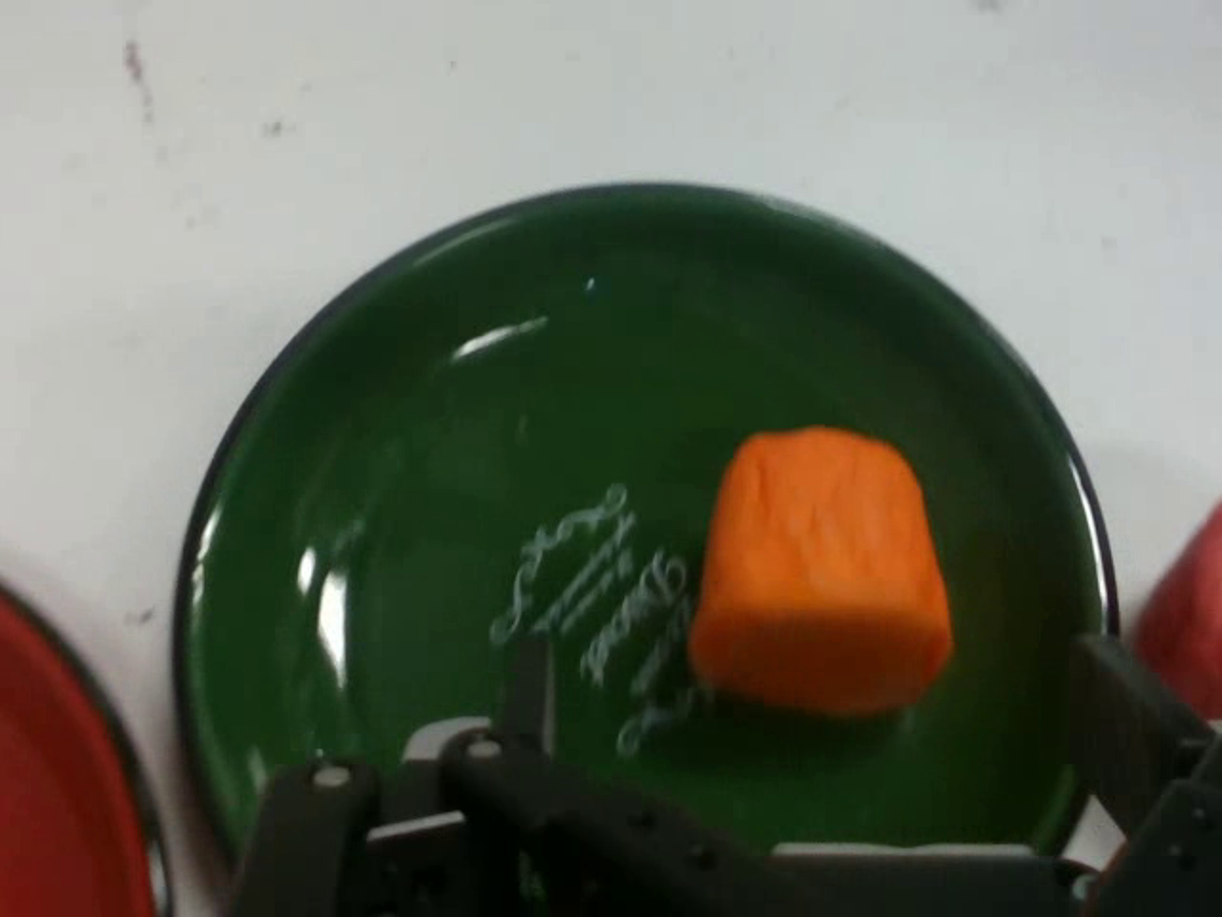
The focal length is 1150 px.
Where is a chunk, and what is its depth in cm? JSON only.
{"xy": [821, 570], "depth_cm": 24.0}
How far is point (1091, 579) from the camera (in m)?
0.271
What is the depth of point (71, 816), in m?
0.274
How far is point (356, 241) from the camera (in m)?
0.358
